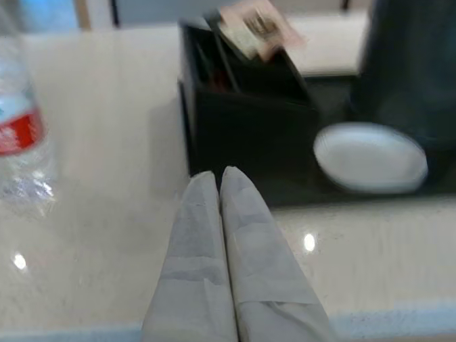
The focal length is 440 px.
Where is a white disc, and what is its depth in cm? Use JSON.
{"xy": [371, 159], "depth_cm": 44.7}
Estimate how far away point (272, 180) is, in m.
0.429
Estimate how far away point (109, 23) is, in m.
1.829
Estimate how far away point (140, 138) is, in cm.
50.3
